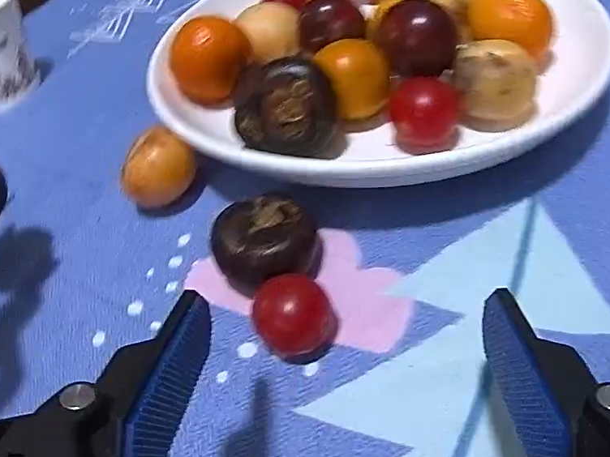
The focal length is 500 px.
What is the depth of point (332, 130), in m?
0.21
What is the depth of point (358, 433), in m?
0.14
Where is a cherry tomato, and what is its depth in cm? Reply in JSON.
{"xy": [294, 321], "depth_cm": 15.2}
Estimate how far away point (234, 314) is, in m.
0.18
